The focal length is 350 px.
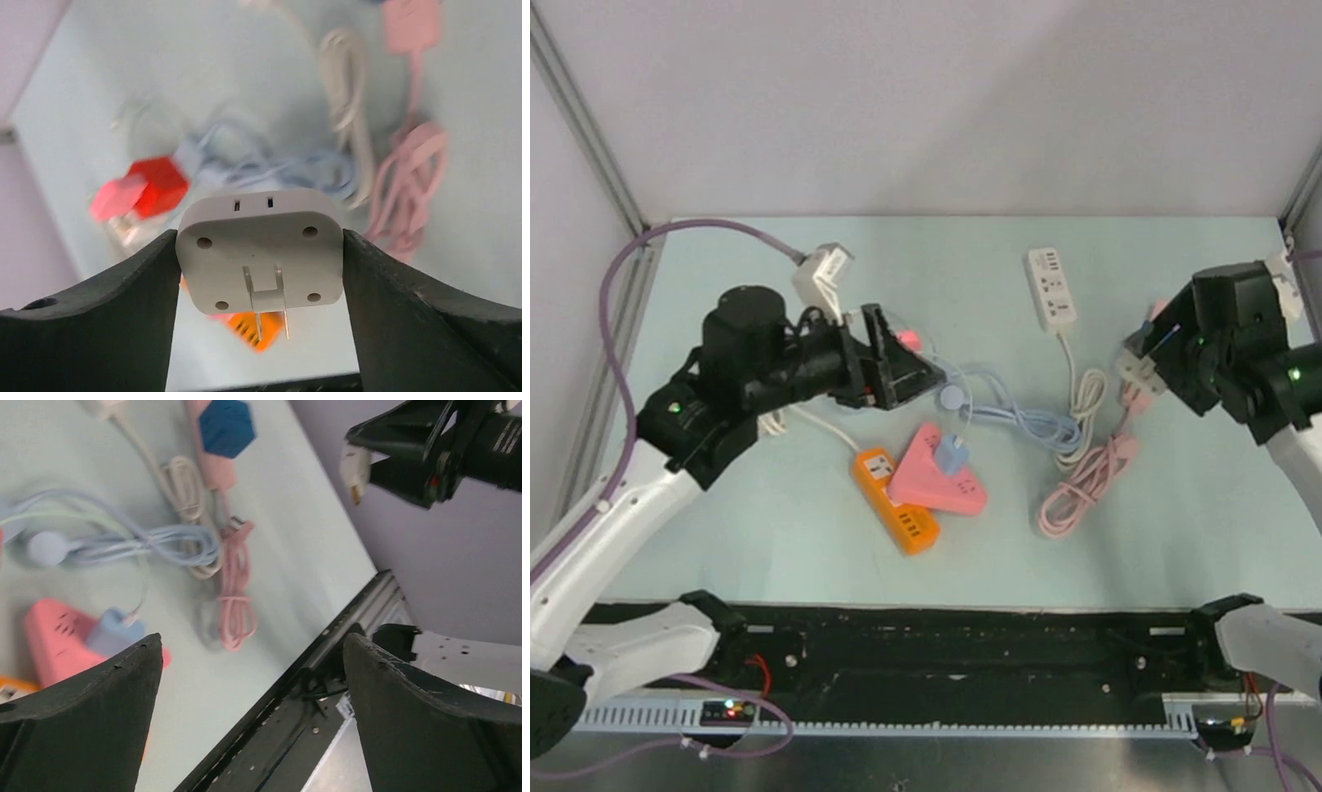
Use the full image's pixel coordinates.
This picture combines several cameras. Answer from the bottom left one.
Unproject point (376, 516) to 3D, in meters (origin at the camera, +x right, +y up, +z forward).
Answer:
(0.257, 0.177, 0.784)

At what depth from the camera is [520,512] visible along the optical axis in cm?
62.6

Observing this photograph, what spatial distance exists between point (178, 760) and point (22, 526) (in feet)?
1.020

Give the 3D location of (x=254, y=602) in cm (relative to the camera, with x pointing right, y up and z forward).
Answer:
(-0.9, -0.9, 54.7)

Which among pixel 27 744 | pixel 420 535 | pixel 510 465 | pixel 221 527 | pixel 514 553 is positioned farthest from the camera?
pixel 420 535

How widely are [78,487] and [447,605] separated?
75.5 centimetres

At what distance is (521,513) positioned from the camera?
0.625m

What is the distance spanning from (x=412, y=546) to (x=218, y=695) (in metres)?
0.549

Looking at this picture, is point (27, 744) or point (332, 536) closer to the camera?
point (27, 744)

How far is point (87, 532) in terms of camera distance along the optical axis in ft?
1.339

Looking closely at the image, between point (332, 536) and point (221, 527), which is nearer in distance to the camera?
point (221, 527)

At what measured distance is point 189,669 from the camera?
1.481 feet

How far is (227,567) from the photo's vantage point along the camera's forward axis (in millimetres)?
486

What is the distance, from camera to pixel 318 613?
638 mm

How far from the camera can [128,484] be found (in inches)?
18.02

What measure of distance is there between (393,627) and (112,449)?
0.471 m

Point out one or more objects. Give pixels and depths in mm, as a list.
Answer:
- plug (354,468): 349 mm

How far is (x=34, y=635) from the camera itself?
12.83 inches
